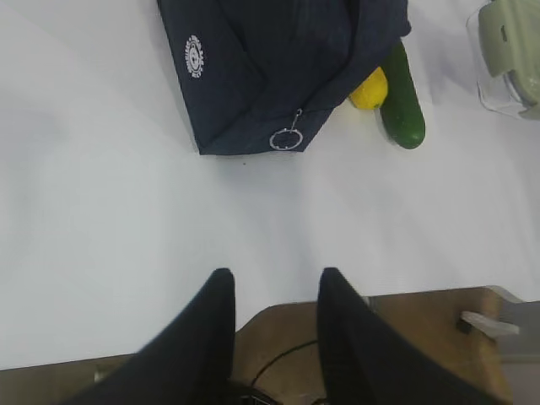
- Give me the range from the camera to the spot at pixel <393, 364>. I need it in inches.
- 2.8 in
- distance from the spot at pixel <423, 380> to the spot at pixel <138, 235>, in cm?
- 24.8 cm
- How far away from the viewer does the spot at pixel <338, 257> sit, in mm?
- 367 mm
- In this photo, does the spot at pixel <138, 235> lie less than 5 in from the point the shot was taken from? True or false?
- false
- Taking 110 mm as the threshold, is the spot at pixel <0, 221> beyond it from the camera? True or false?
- true
